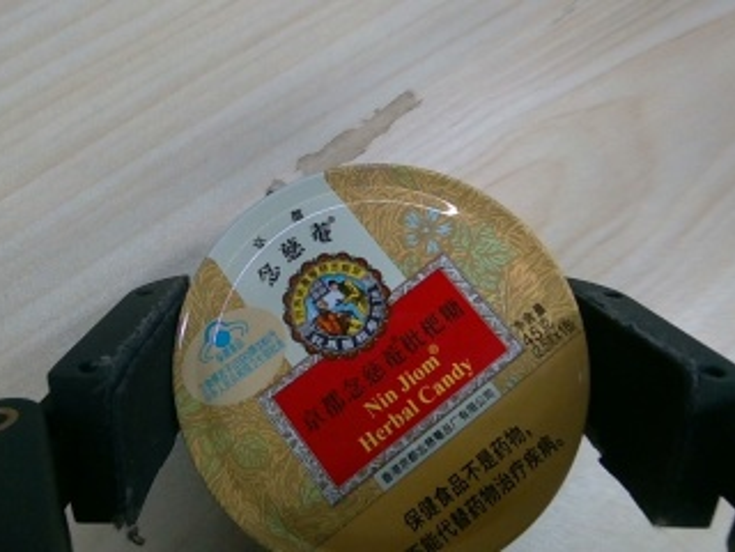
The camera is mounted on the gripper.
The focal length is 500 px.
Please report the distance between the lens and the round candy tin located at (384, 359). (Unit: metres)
Roughly 0.078 metres
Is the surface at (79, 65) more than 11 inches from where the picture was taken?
No
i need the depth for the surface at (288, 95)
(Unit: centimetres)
Roughly 13.5 centimetres
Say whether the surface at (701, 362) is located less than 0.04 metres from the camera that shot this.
No
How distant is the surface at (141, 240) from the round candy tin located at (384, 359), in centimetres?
Roughly 7.8 centimetres
